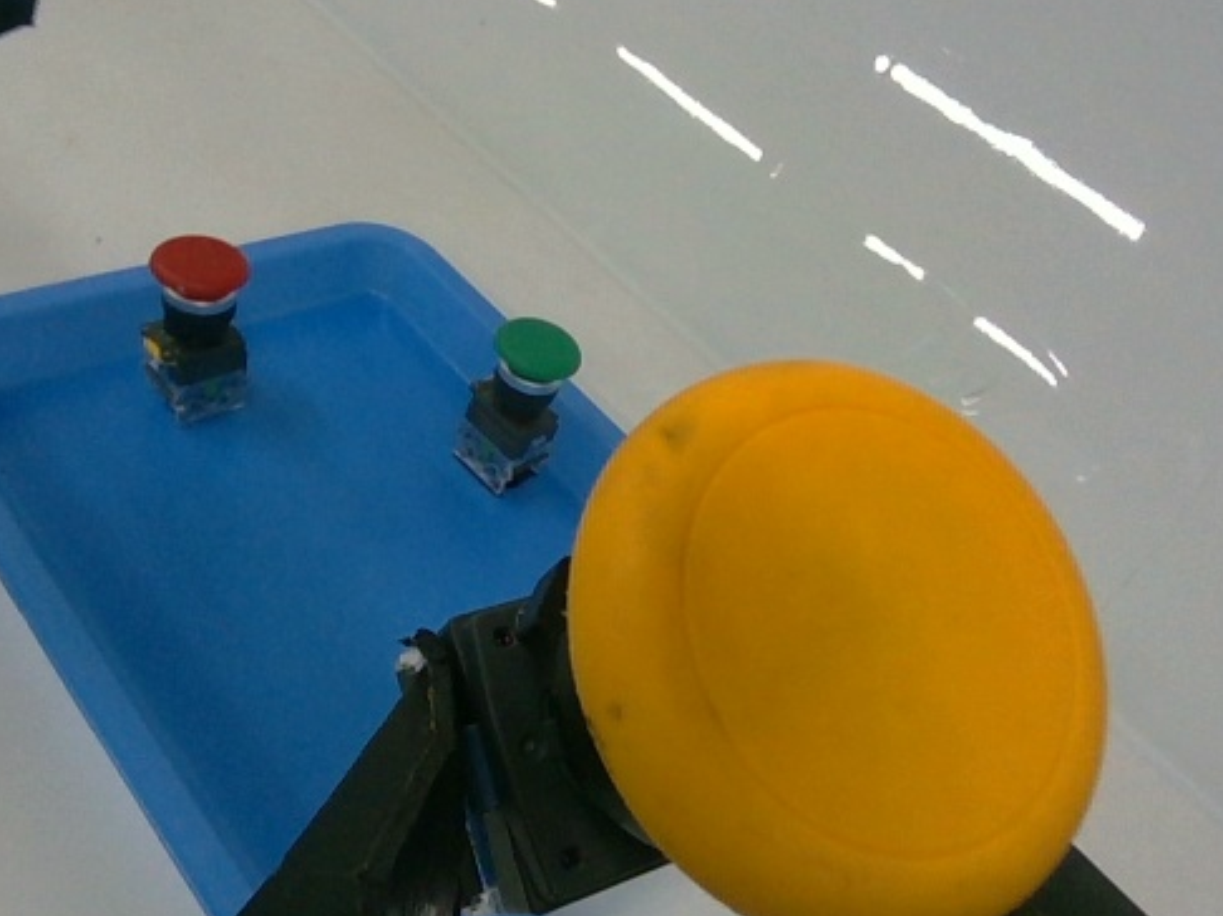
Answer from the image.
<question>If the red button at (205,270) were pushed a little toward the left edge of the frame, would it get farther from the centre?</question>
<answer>yes</answer>
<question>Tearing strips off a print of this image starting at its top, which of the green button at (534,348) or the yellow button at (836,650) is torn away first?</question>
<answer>the green button</answer>
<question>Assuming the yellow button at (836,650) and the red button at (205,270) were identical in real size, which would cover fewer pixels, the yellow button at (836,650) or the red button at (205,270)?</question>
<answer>the red button</answer>
